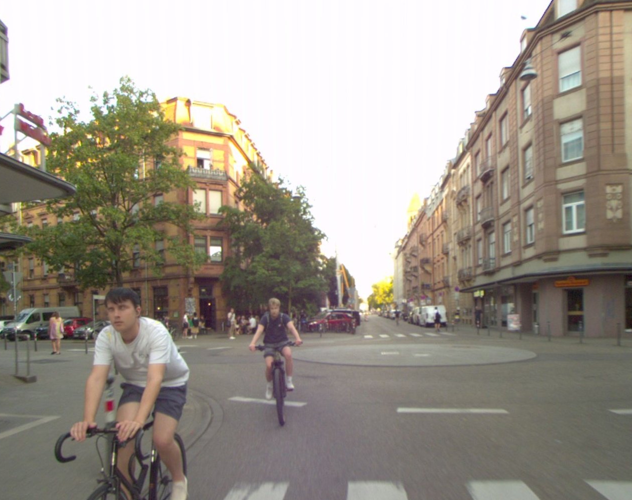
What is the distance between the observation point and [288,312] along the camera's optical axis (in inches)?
1417

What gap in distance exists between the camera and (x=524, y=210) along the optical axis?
2696cm

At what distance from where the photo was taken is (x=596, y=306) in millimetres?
20917

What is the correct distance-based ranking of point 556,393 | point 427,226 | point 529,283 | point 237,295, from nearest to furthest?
point 556,393 → point 529,283 → point 237,295 → point 427,226

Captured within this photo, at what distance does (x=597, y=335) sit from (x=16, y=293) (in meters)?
27.0

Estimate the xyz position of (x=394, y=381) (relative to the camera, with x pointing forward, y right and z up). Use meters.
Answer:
(9.73, 1.75, -2.92)

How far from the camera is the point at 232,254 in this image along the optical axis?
37.4 metres

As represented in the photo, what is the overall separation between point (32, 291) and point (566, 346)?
154ft

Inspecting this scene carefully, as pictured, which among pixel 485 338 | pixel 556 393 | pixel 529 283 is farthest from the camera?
pixel 529 283

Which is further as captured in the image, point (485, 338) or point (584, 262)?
point (485, 338)

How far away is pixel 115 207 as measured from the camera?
3178cm

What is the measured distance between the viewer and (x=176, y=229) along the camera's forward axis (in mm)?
35846

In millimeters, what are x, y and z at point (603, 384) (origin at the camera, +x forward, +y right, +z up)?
(9188, 6073, -2831)

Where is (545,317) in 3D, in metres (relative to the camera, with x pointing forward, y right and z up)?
(23.01, 11.84, -3.52)

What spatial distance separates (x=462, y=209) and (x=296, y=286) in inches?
829

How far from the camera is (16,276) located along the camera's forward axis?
21.2 metres

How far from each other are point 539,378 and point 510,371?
117 centimetres

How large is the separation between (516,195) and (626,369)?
1858 centimetres

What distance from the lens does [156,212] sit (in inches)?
1207

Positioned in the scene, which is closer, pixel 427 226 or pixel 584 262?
pixel 584 262

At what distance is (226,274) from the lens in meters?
33.5

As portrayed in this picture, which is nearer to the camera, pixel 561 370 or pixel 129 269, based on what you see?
pixel 561 370

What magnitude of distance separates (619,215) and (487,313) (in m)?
14.6
